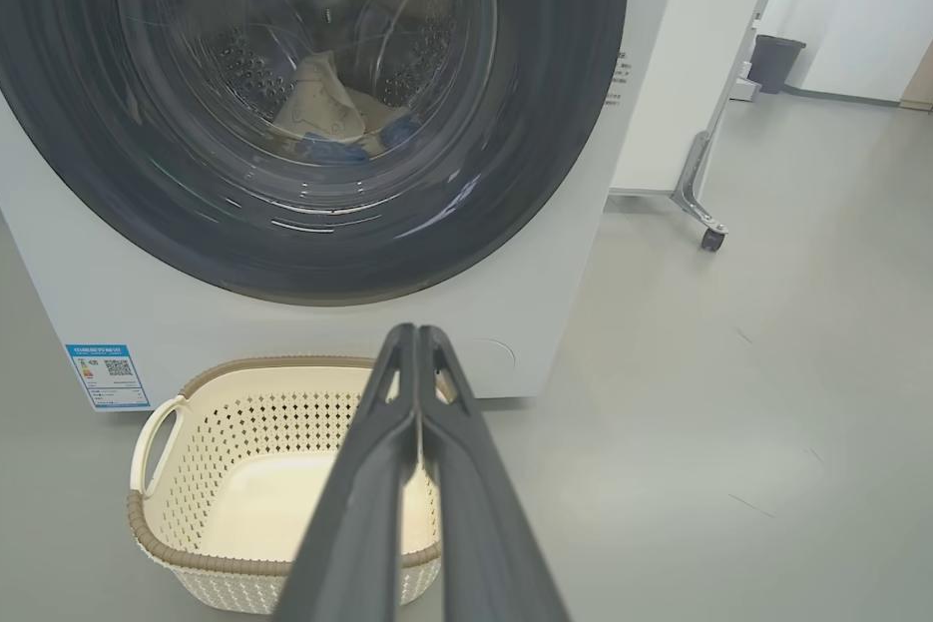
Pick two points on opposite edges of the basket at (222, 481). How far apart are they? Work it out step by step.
Real size ≈ 21.5 cm
Edges: (182, 582), (273, 359)
Apparent size = √((273 − 182)² + (582 − 359)²) = 241 px
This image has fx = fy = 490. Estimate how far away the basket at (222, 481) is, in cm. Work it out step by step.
Distance from the camera = focal length × real size / apparent size = 490 × 21.5 / 241 = 43.7 cm
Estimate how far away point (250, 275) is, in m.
0.441
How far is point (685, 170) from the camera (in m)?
1.134
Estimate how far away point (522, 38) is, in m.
0.382
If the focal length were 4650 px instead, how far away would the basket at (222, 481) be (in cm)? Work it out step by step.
Distance from the camera = focal length × real size / apparent size = 4650 × 21.5 / 241 = 414.8 cm
